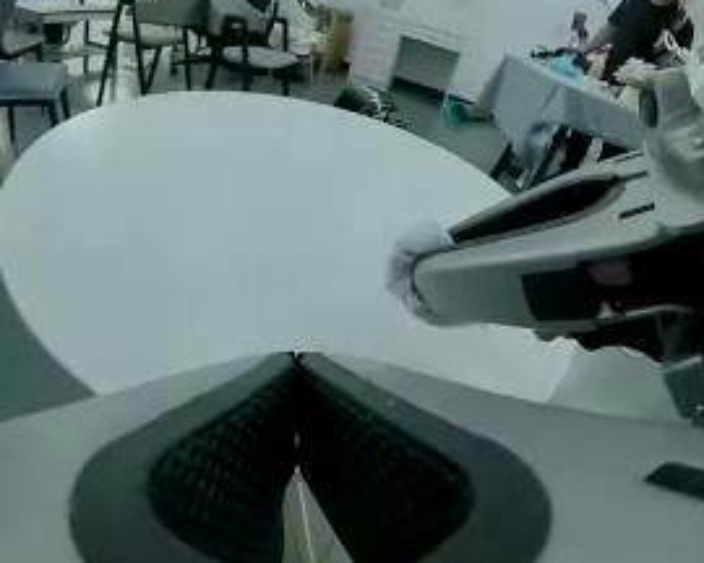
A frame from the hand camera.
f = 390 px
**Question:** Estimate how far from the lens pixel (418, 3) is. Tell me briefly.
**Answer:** Somewhere near 343.4 centimeters.

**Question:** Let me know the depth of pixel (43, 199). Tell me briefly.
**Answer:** Approximately 23.0 centimeters.

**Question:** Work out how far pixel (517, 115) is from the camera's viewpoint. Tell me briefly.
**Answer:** Its depth is about 165.1 centimeters.

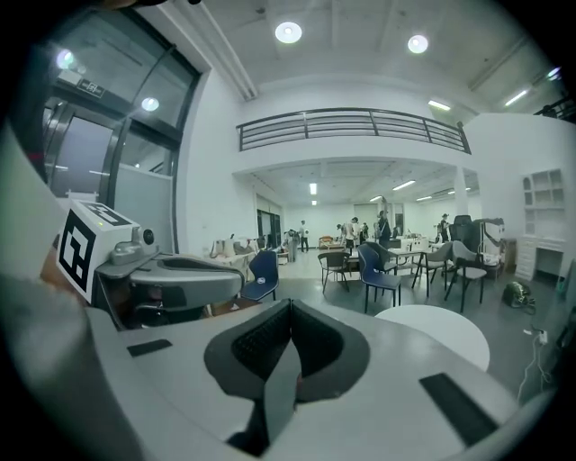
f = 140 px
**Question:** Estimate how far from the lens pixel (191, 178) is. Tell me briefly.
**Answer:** Somewhere near 180.5 centimeters.

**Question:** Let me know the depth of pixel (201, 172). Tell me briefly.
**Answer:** Approximately 199.7 centimeters.

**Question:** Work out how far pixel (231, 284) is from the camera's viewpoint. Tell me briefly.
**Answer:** Its depth is about 12.2 centimeters.

